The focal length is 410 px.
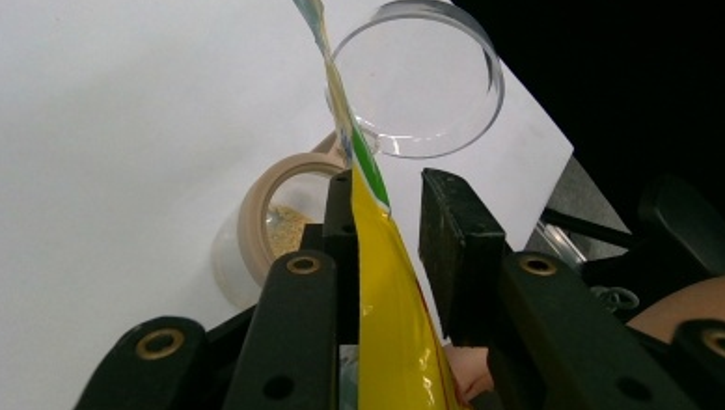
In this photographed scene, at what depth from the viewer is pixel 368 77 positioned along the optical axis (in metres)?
0.184

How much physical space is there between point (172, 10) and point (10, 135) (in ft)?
0.454

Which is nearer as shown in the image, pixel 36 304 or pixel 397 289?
pixel 397 289

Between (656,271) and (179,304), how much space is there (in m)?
0.426

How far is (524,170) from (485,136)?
0.193ft

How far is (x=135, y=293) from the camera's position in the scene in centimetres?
23.3

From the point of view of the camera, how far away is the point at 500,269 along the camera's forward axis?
77mm

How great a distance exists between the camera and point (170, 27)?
28.8 centimetres

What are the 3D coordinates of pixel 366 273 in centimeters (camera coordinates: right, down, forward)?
(0.1, 1.4, 8.1)

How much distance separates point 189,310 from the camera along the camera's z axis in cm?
24.4

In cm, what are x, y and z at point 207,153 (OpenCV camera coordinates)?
(-10.7, -3.5, 27.7)

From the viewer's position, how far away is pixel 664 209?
1.220 feet

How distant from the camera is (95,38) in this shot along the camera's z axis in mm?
261

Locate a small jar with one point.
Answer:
(271, 232)

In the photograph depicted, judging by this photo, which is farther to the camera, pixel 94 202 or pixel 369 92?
pixel 94 202

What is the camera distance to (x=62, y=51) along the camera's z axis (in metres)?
0.249

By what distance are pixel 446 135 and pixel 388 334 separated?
0.473ft

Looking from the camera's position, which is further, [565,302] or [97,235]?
[97,235]
